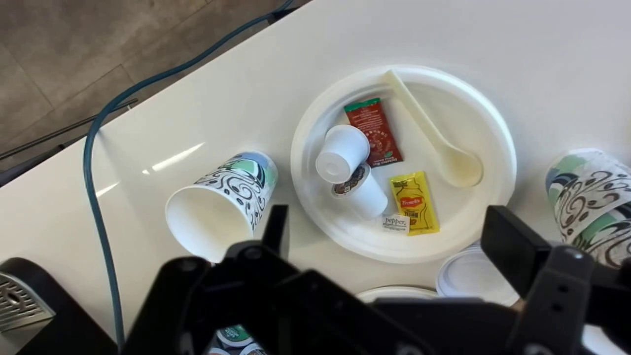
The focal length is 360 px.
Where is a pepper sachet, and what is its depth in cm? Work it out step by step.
Location: (394, 223)
Endpoints: (381, 221), (409, 225)
Apparent size = √((409 − 381)² + (225 − 221)²) = 28 px
True size ≈ 3.2 cm
Depth = focal length × true size / apparent size = 360 × 3.2 / 28 = 41.1 cm
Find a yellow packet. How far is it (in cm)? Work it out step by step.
Location: (415, 203)
Endpoints: (398, 209), (431, 200)
Apparent size = √((431 − 398)² + (209 − 200)²) = 34 px
True size ≈ 3.7 cm
Depth = focal length × true size / apparent size = 360 × 3.7 / 34 = 39.2 cm
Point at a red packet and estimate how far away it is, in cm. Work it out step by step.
Location: (374, 133)
Endpoints: (361, 101), (385, 165)
Apparent size = √((385 − 361)² + (165 − 101)²) = 68 px
True size ≈ 7.4 cm
Depth = focal length × true size / apparent size = 360 × 7.4 / 68 = 39.2 cm
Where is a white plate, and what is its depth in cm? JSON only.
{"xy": [463, 113], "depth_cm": 34.1}
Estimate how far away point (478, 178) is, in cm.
36.8
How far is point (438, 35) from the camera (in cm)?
32.0
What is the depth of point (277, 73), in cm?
37.1
